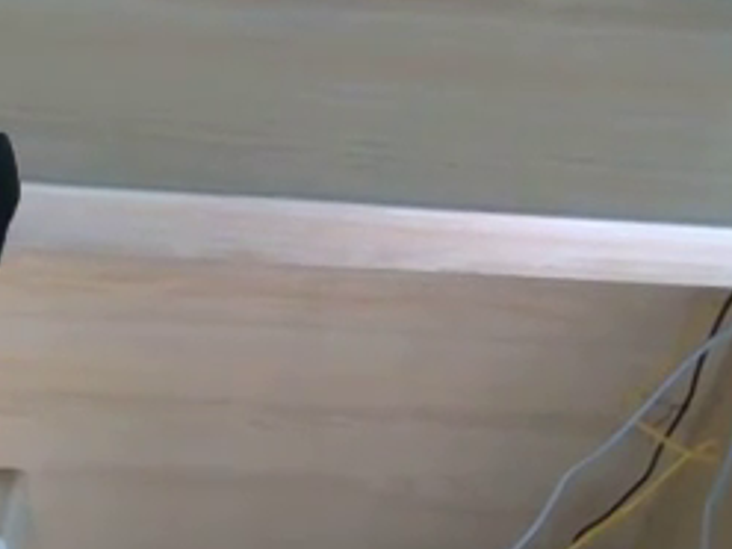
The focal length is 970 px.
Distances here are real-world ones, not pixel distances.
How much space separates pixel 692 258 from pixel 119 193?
0.425 ft

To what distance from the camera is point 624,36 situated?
0.289m

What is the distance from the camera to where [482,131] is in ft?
0.779

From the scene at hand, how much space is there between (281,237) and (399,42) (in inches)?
3.45

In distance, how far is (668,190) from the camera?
8.97 inches

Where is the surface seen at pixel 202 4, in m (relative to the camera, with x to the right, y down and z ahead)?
(-0.048, -0.079, 0.268)

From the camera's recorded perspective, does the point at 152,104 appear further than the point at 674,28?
No

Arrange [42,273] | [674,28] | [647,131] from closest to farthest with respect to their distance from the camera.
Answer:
[647,131] < [674,28] < [42,273]

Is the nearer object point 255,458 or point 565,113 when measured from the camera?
point 565,113

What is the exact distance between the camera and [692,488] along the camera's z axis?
0.964 metres

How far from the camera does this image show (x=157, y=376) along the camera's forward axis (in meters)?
0.868

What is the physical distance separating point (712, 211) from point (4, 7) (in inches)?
7.60

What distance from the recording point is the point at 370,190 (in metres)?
0.211

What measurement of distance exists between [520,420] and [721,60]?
0.694m

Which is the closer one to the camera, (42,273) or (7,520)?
(42,273)

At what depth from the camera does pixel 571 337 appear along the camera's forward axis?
34.63 inches

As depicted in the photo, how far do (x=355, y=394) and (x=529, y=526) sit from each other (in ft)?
0.956

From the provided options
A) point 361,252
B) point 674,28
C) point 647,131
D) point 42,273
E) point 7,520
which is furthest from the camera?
point 7,520

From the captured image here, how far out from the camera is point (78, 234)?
0.204 metres

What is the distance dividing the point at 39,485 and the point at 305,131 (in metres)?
0.836

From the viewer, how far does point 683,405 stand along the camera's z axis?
94.1 centimetres

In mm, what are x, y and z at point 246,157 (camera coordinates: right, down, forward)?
(-28, -27, 215)

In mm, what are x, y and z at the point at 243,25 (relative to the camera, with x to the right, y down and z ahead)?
(-35, -71, 262)
